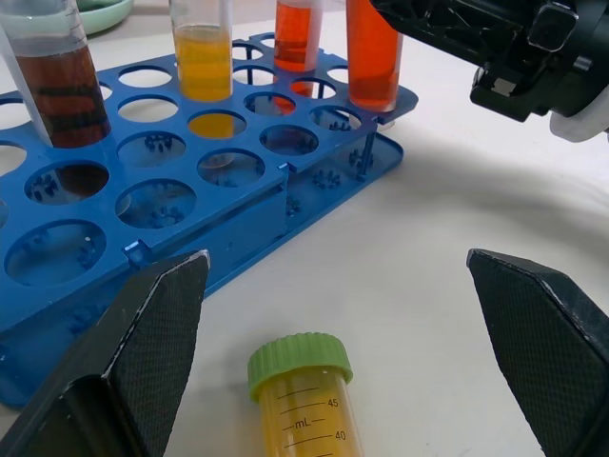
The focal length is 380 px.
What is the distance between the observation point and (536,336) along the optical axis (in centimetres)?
7.3

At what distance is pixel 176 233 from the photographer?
135 mm

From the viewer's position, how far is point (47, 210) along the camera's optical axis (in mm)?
138

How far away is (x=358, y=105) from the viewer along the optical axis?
22.2cm

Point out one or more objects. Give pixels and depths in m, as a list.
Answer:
- yellow tube (304, 404): 0.123 m

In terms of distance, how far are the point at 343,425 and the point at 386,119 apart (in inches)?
6.38

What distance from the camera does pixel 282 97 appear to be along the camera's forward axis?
0.22 m

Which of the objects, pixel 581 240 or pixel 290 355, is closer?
pixel 290 355

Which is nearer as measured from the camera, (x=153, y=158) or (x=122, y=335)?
(x=122, y=335)

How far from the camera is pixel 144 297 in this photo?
0.223 ft

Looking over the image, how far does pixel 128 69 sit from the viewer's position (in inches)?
8.84

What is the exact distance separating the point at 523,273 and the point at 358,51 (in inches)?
6.47

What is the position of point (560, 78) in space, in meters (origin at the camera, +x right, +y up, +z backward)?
(0.104, 0.062, -0.152)

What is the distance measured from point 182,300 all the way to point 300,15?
0.20m

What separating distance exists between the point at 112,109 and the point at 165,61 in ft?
0.20

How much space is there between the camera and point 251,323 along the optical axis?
16.0cm

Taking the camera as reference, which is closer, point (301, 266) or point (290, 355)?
point (290, 355)

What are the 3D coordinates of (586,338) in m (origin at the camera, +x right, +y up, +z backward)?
(0.046, -0.018, -0.060)
